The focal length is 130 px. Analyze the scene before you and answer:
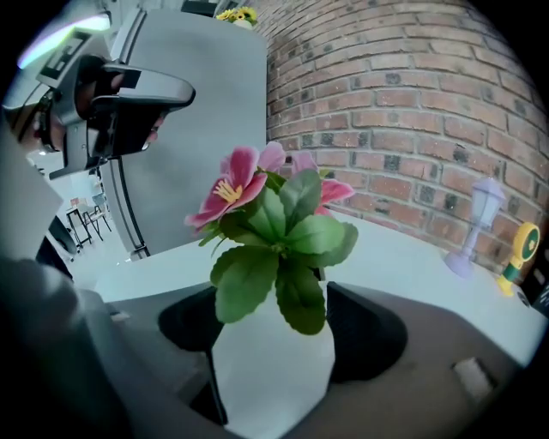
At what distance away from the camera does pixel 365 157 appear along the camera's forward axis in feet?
0.97

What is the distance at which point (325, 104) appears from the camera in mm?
319

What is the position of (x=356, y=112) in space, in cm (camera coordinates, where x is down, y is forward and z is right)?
(-29.7, 26.7, 22.9)

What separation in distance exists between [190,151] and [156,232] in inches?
10.85

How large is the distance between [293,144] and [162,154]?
17.55 inches

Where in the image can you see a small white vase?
(273,371)

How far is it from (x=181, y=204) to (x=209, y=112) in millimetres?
302

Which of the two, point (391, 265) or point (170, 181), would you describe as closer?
point (391, 265)

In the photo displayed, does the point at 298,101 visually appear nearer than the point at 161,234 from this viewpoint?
No

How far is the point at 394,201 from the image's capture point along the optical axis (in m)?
0.27

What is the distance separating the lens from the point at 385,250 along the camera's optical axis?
224 millimetres

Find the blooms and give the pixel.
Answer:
[258, 184]

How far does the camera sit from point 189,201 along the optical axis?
371mm

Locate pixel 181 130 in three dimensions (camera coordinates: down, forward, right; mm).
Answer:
(-254, 284, -267)

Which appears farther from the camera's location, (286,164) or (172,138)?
(286,164)

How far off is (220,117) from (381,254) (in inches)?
22.52

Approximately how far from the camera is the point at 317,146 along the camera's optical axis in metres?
0.39

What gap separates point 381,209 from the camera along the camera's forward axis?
11.83 inches

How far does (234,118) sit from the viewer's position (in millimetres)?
369
